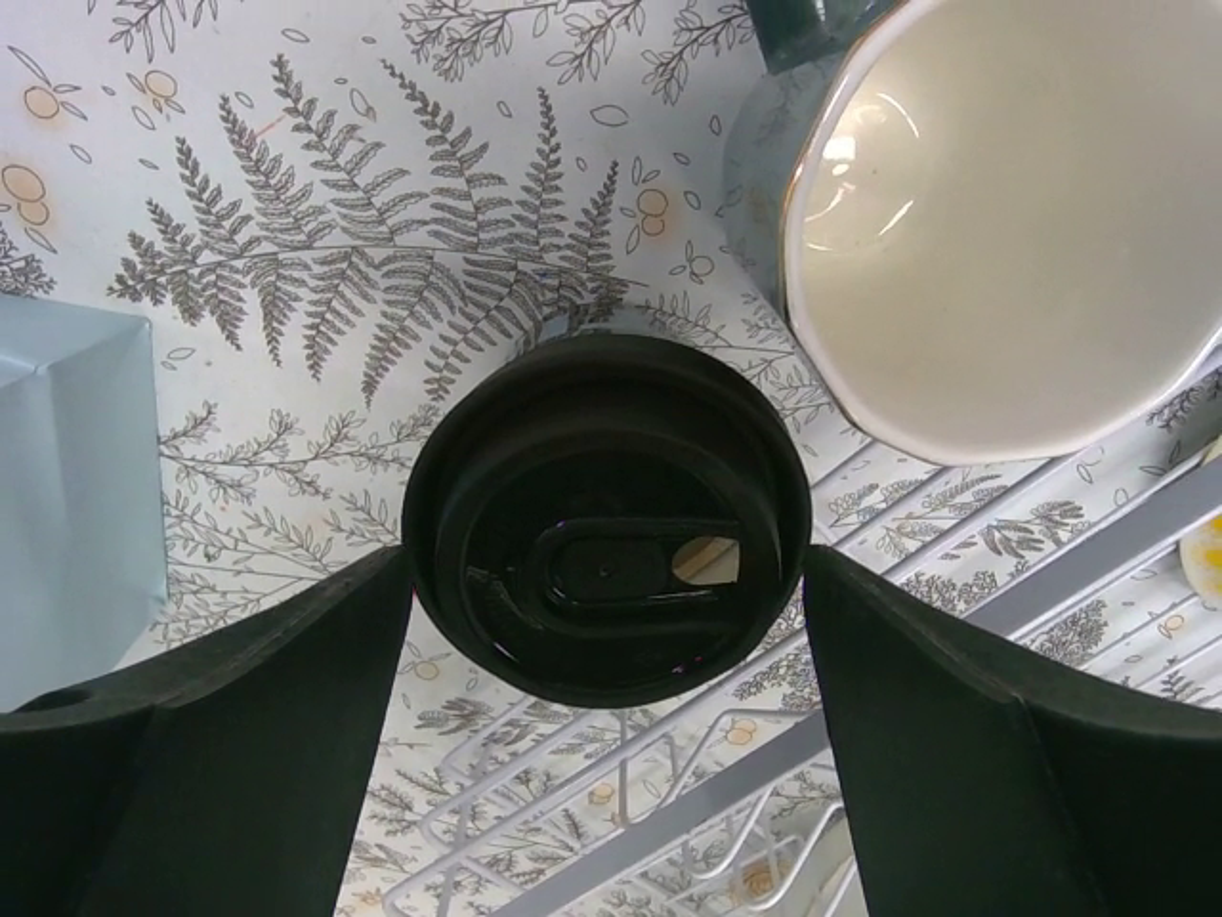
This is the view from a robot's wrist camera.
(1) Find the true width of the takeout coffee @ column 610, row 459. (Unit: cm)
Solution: I'd say 8.4 centimeters.
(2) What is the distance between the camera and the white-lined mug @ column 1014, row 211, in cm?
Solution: Roughly 16.6 centimeters from the viewpoint.
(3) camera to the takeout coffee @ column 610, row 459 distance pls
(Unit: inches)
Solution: Roughly 5.6 inches from the viewpoint.
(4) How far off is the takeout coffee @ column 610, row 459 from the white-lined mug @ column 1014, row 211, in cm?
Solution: ~10.8 centimeters
